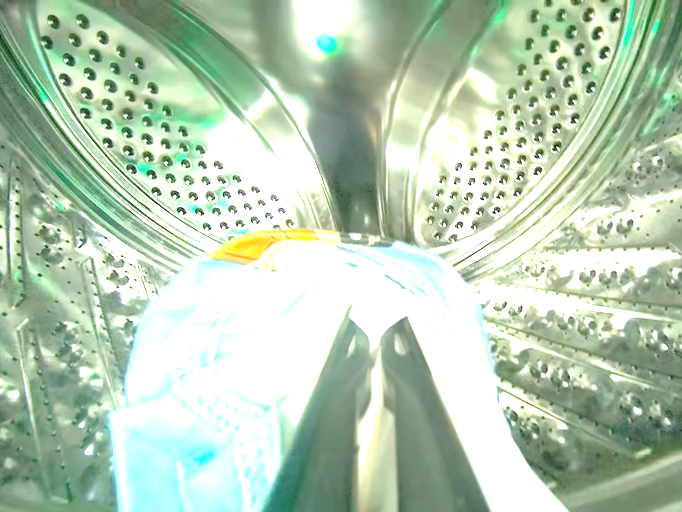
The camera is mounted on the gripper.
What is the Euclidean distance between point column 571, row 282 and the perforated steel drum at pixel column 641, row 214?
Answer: ~7.7 cm
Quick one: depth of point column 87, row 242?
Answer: ~31.9 cm
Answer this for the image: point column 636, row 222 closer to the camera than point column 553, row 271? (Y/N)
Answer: Y
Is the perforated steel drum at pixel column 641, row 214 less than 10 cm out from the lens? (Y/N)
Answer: N
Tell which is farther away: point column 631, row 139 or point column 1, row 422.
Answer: point column 631, row 139
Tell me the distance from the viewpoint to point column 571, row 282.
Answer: ~28.4 cm
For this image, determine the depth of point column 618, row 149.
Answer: ~26.4 cm
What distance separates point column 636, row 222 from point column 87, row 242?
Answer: ~45.5 cm
